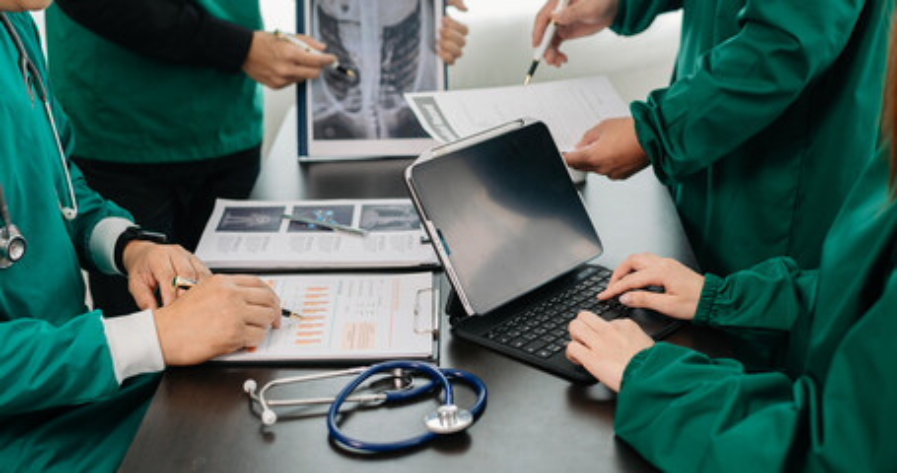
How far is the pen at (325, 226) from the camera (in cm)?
128.9
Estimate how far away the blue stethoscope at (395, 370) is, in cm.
83.9
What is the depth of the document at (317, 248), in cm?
126.1
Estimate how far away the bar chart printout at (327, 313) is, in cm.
100.3
